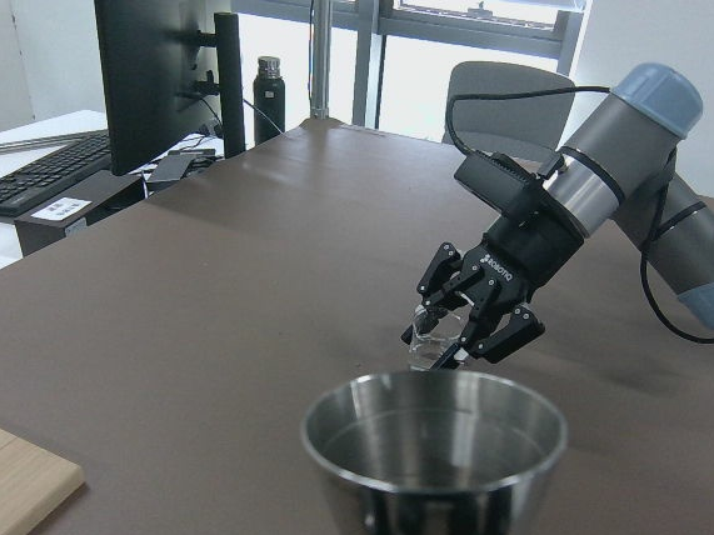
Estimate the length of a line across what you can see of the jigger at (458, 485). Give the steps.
True size ≈ 7.5 cm
Edges: (323, 485), (545, 485)
Apparent size = 545 - 323 = 222 px
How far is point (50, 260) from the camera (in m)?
0.70
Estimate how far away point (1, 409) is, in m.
0.49
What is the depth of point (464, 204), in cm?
98.0
